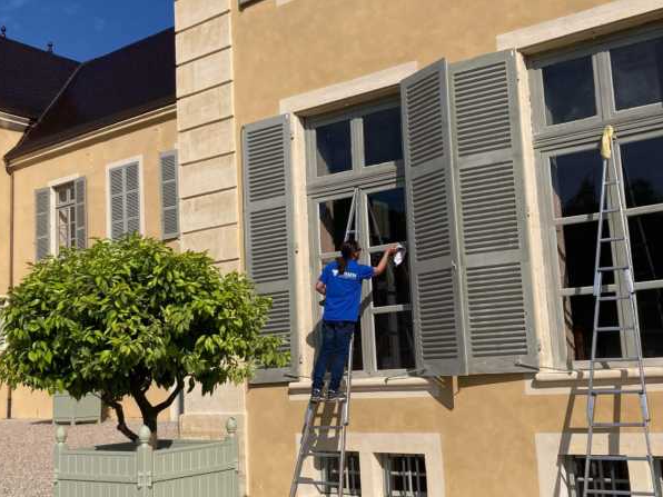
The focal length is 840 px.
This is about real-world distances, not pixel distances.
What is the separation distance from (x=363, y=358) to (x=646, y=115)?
2737 millimetres

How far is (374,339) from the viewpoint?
6.57 metres

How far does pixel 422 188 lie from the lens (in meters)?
6.12

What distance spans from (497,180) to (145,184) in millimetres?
10682

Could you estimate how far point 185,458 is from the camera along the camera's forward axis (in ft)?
17.2

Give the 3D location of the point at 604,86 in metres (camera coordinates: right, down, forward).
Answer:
(1.79, -1.07, 5.55)

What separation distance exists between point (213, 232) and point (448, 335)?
2556 millimetres

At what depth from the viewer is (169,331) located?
17.1 feet

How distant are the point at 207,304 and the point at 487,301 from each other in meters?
1.87

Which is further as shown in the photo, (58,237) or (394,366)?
(58,237)

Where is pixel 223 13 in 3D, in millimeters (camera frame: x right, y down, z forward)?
(-975, -2110, 7581)

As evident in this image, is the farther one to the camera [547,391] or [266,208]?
[266,208]

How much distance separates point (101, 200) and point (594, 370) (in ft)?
41.4

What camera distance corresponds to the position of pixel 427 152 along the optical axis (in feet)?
19.9

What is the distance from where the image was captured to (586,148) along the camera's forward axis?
561cm

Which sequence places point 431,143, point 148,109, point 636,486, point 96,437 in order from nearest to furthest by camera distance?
point 636,486, point 431,143, point 96,437, point 148,109

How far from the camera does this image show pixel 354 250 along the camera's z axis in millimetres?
6216

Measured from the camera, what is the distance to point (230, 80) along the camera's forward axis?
24.5 ft

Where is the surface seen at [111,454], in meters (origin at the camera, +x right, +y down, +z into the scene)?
(-1.35, 1.26, 5.17)

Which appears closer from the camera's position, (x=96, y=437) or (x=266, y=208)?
(x=266, y=208)

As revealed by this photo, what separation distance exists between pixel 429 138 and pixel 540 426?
2131mm

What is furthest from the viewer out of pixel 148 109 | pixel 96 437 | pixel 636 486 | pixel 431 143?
pixel 148 109

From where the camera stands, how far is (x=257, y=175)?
23.5ft
